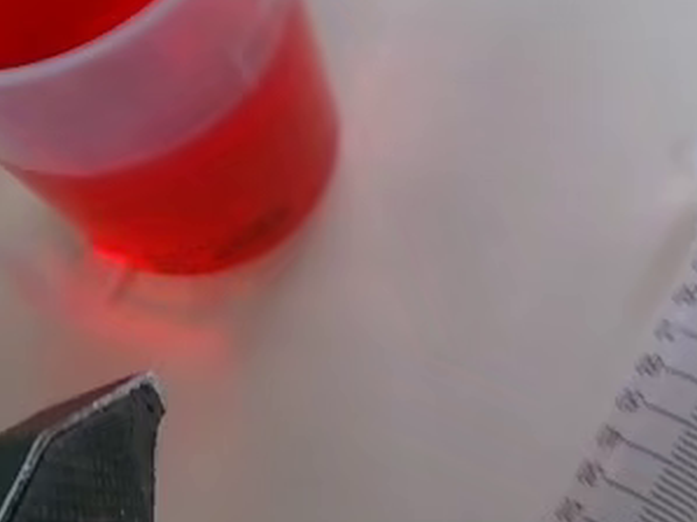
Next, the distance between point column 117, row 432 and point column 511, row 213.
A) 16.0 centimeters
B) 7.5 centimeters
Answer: A) 16.0 centimeters
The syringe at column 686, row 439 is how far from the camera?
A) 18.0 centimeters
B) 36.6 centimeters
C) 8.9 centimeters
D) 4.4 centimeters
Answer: A) 18.0 centimeters
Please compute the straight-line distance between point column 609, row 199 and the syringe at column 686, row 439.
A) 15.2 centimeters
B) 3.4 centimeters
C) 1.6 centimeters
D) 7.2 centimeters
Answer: D) 7.2 centimeters
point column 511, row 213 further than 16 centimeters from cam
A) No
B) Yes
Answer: B) Yes
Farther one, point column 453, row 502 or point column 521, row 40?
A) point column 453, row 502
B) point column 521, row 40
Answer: B) point column 521, row 40
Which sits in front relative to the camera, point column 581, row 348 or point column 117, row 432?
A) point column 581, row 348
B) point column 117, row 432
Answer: B) point column 117, row 432
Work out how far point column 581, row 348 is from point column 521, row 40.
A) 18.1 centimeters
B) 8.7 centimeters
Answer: B) 8.7 centimeters
